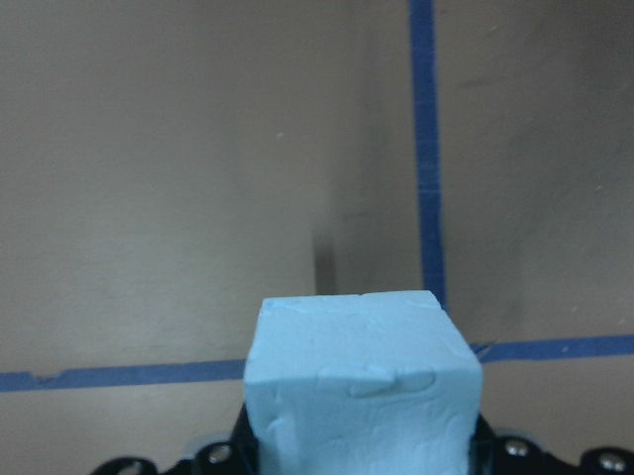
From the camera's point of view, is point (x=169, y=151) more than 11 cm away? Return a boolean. True
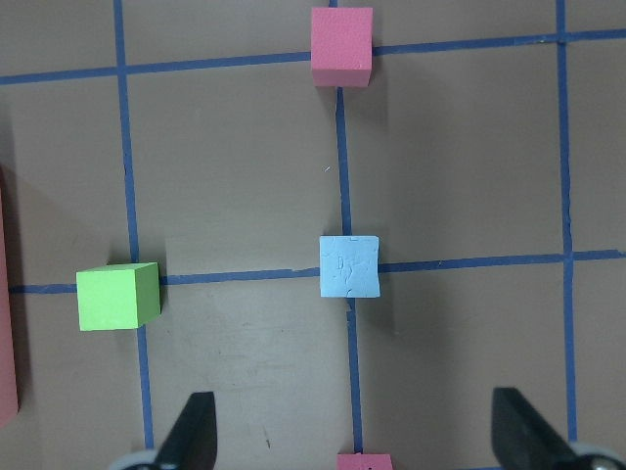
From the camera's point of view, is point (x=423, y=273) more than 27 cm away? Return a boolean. True
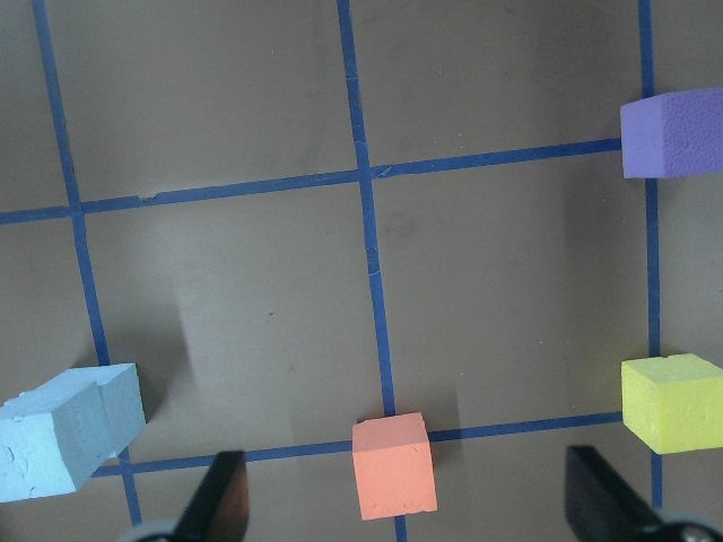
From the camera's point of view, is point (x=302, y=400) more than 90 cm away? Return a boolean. False
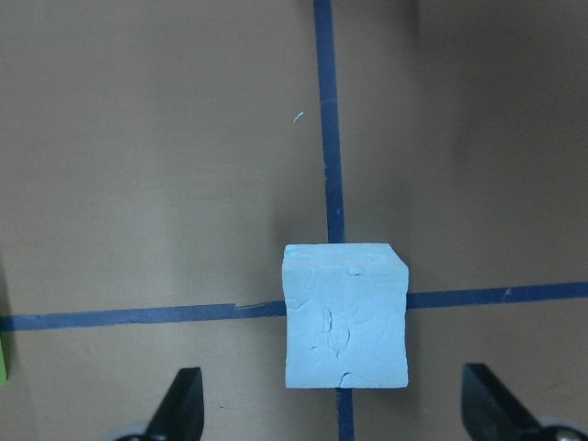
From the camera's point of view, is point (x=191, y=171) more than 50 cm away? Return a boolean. False
